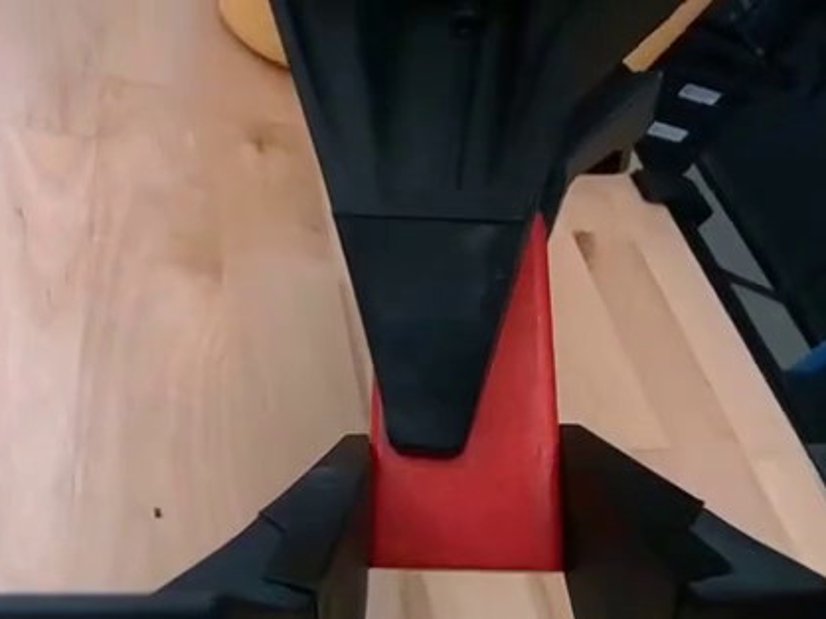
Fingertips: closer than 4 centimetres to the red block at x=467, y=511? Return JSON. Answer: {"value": true}
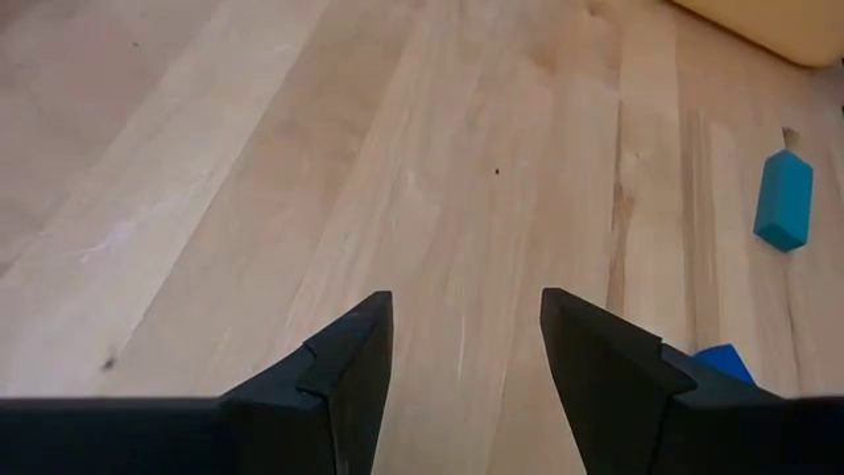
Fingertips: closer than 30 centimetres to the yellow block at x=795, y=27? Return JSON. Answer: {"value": false}
